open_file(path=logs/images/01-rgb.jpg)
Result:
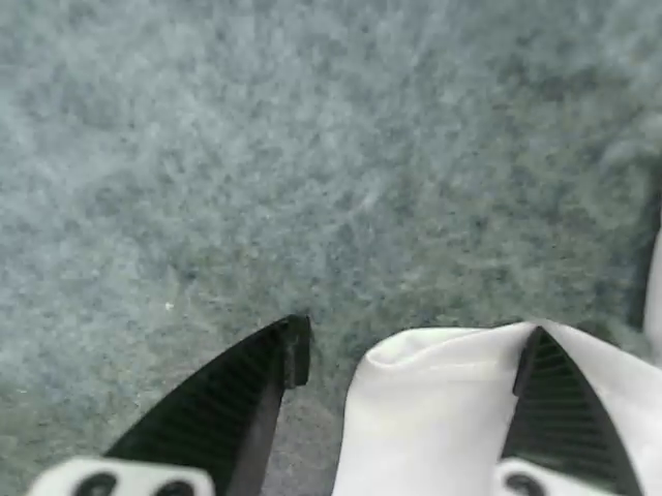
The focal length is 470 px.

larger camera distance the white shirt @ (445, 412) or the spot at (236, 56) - the white shirt @ (445, 412)
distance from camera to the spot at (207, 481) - 71 millimeters
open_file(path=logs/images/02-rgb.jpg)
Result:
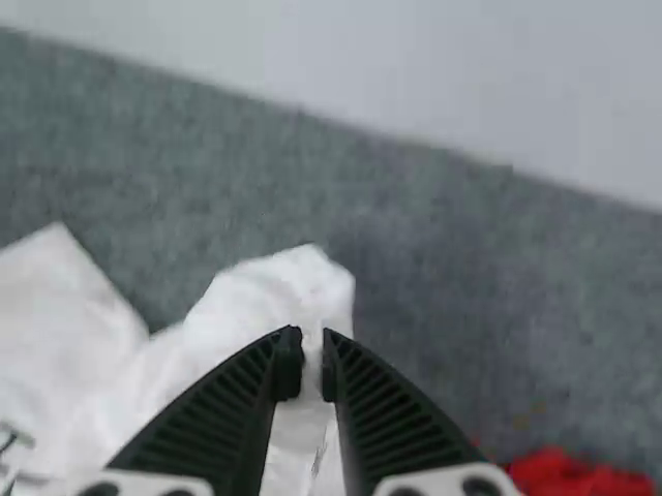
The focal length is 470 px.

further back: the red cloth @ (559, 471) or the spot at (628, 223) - the spot at (628, 223)
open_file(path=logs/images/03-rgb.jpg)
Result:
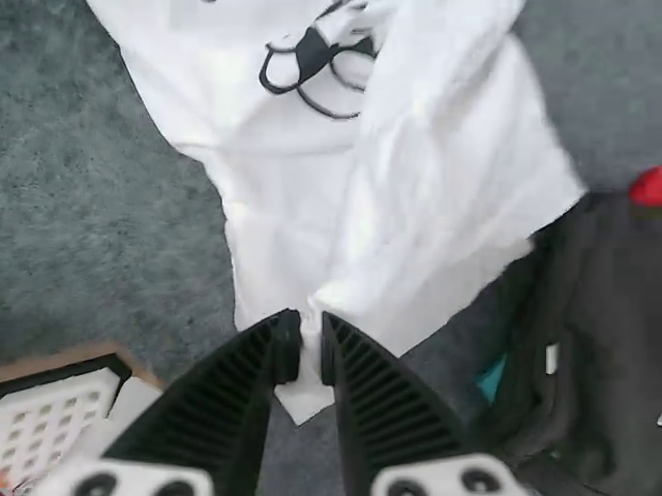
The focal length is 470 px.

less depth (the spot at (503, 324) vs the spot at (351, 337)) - the spot at (351, 337)
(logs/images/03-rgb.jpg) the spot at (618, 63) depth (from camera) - 264 millimeters
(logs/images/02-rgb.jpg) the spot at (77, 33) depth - 277 millimeters
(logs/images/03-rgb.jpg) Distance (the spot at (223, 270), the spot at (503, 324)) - 169 millimeters
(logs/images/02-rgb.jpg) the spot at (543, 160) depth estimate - 314 millimeters
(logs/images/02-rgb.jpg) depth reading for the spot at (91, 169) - 263 millimeters
